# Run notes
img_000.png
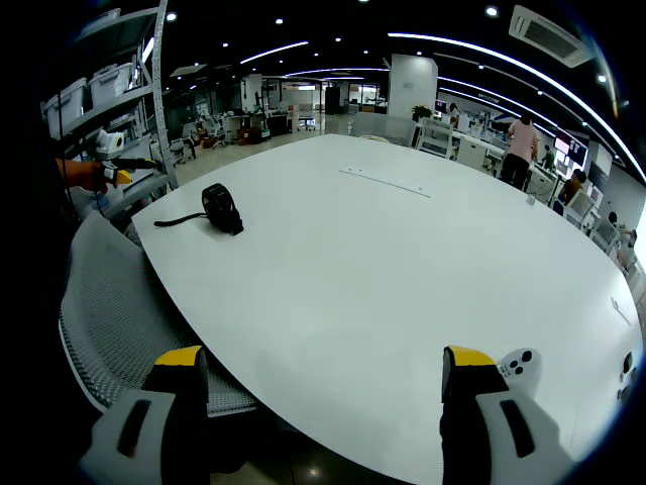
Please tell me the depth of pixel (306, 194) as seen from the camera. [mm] The camera is 512mm from pixel (306, 194).
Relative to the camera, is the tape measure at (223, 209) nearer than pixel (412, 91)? Yes.
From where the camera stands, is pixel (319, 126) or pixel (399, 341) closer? I'd say pixel (399, 341).
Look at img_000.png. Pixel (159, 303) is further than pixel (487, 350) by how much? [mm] About 60mm further away.
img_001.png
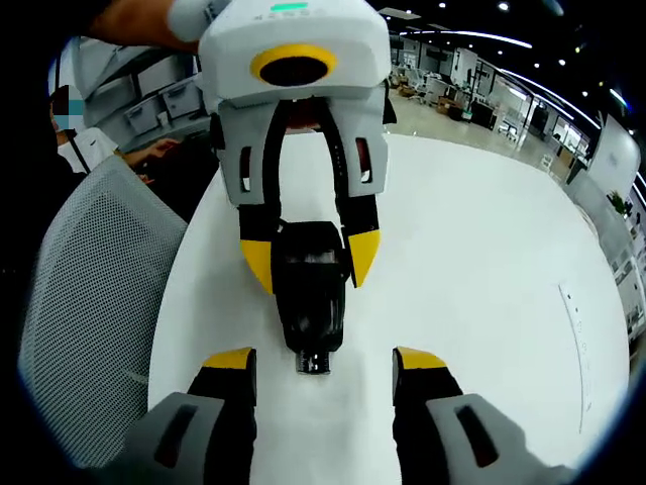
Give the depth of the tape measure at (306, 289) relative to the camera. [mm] About 121mm from the camera.
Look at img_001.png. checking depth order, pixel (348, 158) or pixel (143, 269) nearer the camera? That would be pixel (348, 158).
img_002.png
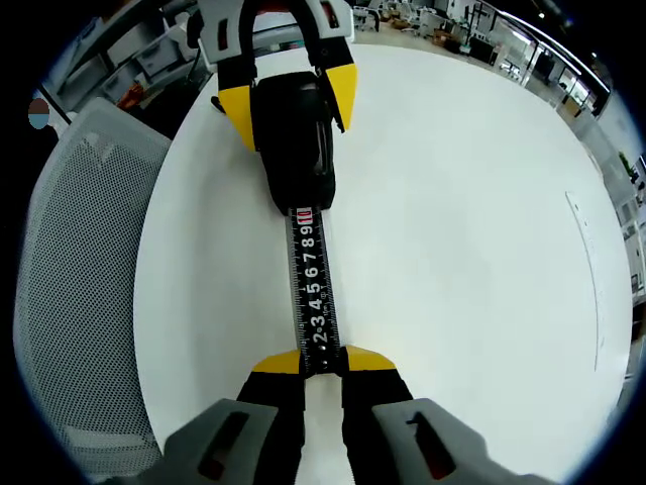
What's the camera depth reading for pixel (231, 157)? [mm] 185mm from the camera.
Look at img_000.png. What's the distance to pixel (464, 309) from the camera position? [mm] The depth is 257mm.
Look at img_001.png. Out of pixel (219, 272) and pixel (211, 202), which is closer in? Closer: pixel (219, 272)
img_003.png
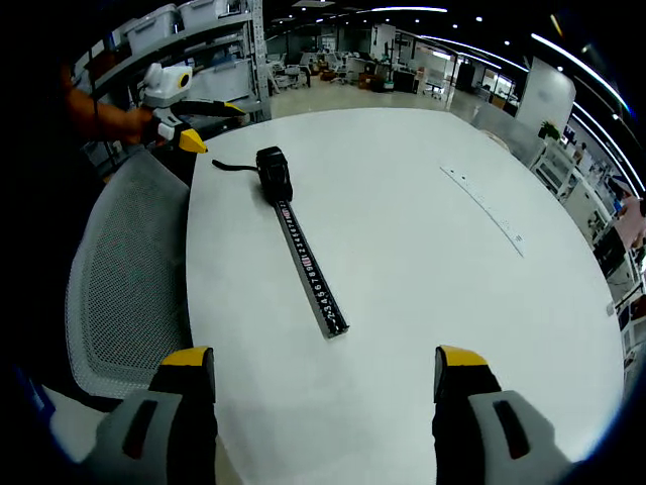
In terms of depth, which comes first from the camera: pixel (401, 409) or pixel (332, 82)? Looks like pixel (401, 409).
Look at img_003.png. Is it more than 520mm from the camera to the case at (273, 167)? No.
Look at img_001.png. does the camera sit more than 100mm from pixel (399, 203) Yes.
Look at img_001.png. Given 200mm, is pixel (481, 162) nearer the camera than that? No.
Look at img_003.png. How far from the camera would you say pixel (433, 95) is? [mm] That's 3757mm.
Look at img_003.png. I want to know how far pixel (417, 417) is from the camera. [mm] Maybe 171mm.
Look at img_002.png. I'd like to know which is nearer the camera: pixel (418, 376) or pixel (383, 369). The nearer one is pixel (383, 369).
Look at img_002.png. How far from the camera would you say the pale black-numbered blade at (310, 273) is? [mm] 128mm from the camera.
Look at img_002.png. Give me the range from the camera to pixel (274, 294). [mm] 138mm from the camera.
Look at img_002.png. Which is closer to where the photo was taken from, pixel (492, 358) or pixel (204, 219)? Pixel (492, 358), by the look of it.
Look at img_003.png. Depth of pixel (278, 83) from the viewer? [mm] That's 3363mm.
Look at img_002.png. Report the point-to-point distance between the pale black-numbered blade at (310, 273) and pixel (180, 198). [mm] They're about 158mm apart.
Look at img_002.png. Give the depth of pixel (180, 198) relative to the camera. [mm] Roughly 173mm from the viewpoint.
